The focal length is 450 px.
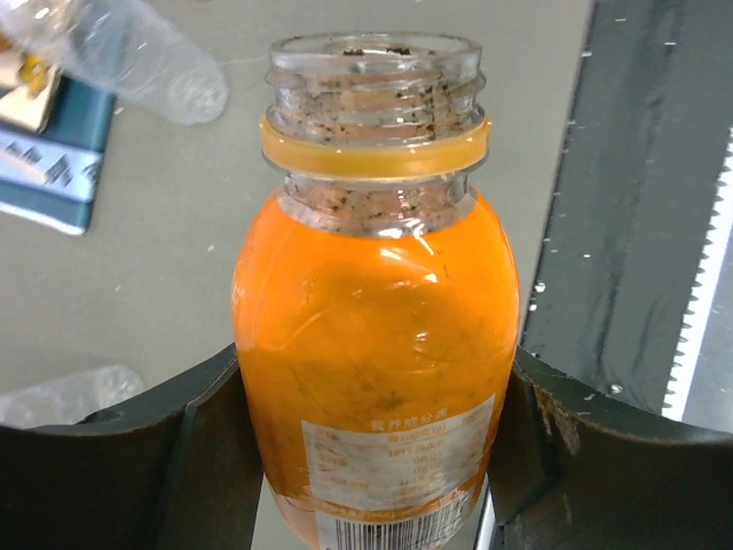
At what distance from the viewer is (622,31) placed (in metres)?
0.34

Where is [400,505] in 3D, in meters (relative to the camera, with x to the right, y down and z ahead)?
(0.006, 0.048, 0.093)

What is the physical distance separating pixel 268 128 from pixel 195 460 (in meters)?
0.06

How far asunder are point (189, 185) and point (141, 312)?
0.13m

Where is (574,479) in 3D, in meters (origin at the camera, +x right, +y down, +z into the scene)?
(0.033, 0.033, 0.072)

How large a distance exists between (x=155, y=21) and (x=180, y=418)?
317mm

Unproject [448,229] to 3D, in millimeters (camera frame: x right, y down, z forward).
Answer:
(13, -8, 75)

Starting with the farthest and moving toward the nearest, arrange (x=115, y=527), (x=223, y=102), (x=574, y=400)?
1. (x=223, y=102)
2. (x=574, y=400)
3. (x=115, y=527)

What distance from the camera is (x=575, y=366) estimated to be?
358mm

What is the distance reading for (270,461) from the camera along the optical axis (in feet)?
0.34

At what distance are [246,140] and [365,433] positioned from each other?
0.37 metres

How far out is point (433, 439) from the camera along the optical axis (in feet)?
0.27

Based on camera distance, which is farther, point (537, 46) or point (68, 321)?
point (68, 321)

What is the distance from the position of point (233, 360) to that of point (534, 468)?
2.75 inches

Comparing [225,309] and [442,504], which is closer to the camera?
[442,504]

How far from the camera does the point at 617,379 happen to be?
0.35m

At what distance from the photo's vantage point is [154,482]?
67 millimetres

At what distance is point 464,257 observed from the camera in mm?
76

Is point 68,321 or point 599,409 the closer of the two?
point 599,409

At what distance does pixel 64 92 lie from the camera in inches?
16.60

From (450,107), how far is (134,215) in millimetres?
432

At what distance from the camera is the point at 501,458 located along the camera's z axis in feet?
0.34

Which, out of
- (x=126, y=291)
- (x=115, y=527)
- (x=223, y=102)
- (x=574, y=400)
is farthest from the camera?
(x=126, y=291)
